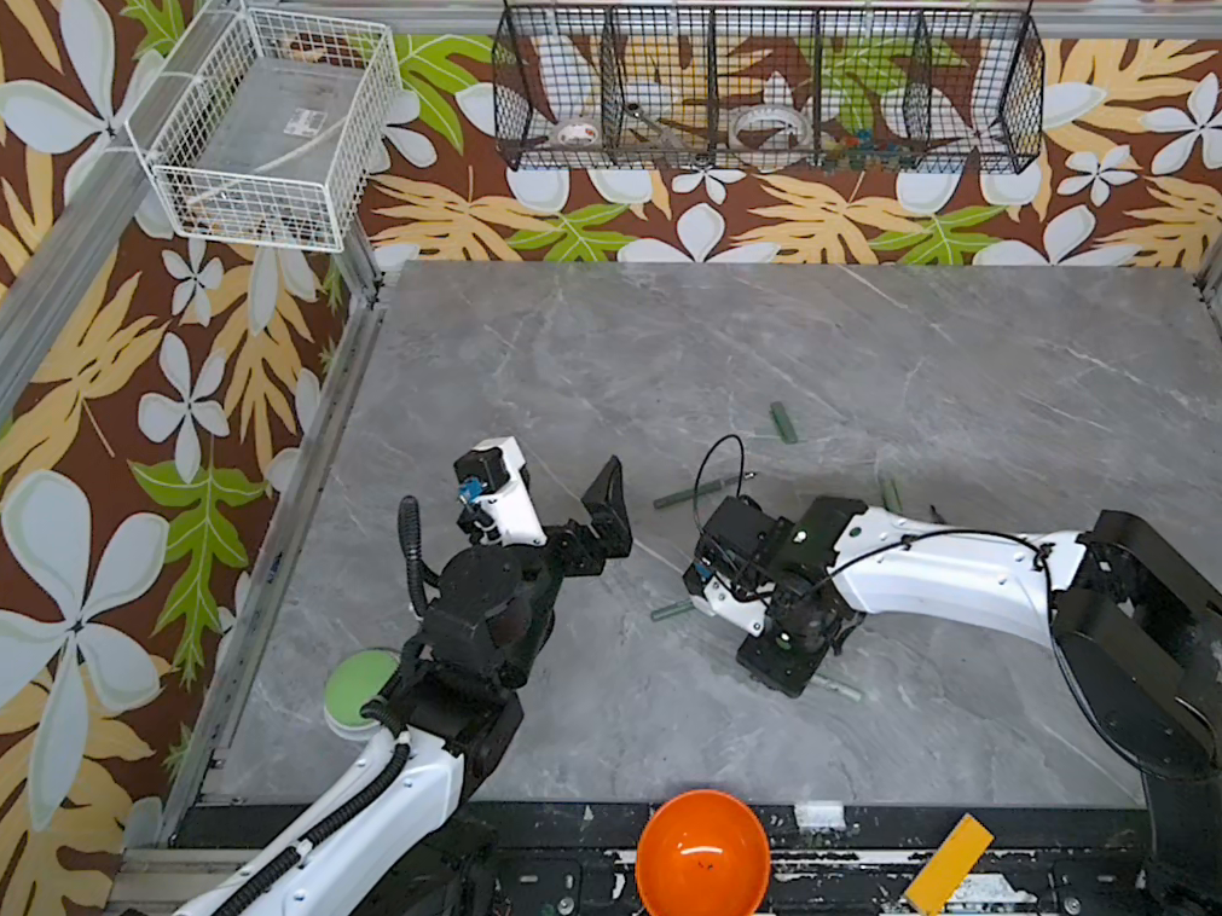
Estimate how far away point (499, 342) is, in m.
1.165
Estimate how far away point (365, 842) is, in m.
0.514
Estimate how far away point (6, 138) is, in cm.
65.1
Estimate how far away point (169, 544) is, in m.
0.844
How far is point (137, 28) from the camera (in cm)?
80.4
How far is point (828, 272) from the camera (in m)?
1.251
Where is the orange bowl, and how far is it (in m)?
(702, 859), 0.772 m
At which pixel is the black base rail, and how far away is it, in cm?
(562, 880), 76.5 cm
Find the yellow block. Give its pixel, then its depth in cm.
(962, 853), 77.4 cm
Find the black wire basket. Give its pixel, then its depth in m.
(612, 74), 0.985 m
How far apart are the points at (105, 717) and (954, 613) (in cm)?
71.8
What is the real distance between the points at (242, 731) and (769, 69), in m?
0.868
